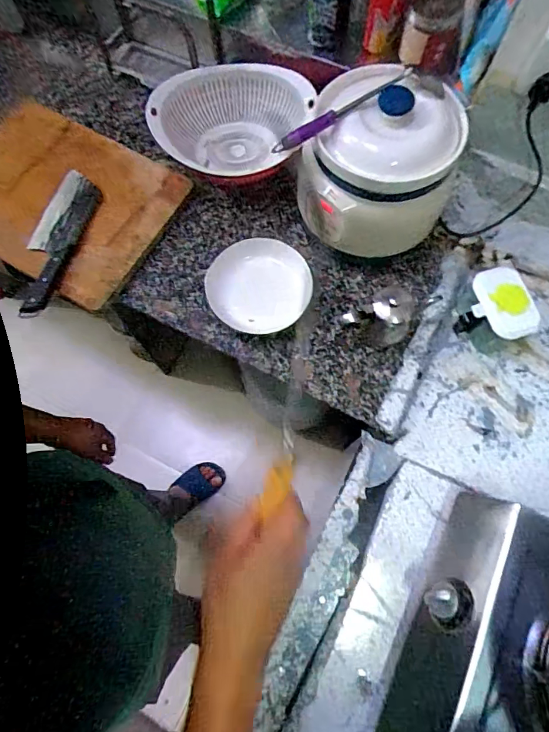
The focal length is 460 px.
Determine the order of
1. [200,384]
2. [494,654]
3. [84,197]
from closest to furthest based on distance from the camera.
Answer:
[494,654]
[84,197]
[200,384]

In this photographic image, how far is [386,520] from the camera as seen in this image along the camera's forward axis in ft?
2.18

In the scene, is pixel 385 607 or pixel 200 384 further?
pixel 200 384

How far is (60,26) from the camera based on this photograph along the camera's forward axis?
0.89m

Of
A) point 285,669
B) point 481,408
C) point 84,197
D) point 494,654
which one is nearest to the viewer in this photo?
point 494,654

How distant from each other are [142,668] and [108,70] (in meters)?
0.99

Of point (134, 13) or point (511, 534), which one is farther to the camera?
point (134, 13)

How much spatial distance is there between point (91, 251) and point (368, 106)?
0.49m

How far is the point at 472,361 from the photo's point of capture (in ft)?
2.47

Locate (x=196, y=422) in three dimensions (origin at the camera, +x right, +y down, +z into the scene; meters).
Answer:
(-0.250, 0.179, 1.452)

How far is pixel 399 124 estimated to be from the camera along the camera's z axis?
61.8 centimetres

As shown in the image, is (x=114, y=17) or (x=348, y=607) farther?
(x=114, y=17)

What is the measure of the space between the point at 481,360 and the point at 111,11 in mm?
927

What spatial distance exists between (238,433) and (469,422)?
845 mm

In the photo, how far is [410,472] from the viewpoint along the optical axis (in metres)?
0.69

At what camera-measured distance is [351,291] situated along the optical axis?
77.0 cm

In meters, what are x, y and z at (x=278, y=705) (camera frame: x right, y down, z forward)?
(0.006, 0.453, 0.609)

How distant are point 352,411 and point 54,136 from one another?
73.0 cm

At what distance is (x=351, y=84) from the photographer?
2.065 feet

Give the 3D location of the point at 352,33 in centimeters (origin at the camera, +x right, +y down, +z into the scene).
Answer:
(12.3, -52.3, 71.6)

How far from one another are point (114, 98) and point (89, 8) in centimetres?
16.7

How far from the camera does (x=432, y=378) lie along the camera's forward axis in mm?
744

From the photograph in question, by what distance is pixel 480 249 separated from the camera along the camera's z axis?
0.80m
